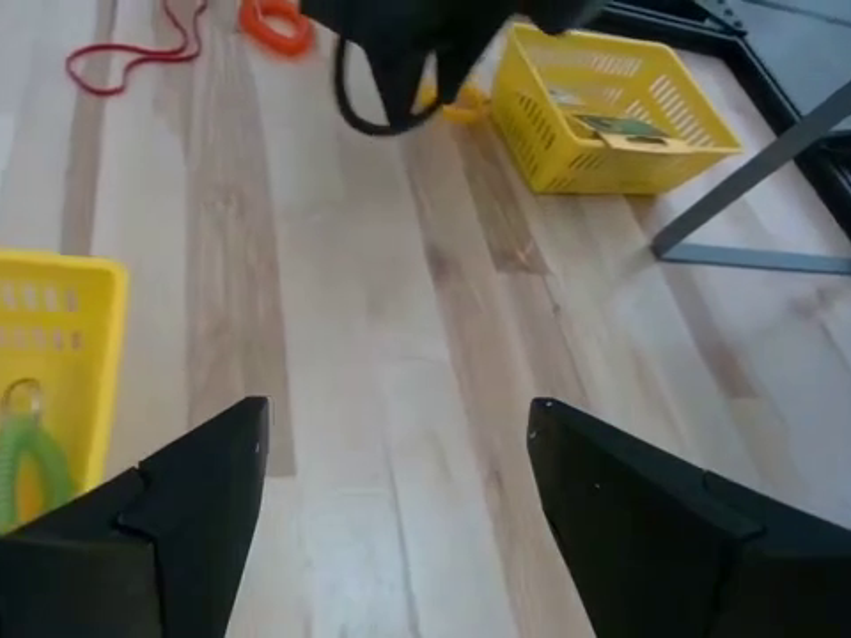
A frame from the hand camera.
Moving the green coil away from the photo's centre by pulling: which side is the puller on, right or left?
left
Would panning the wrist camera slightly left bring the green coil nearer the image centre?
yes
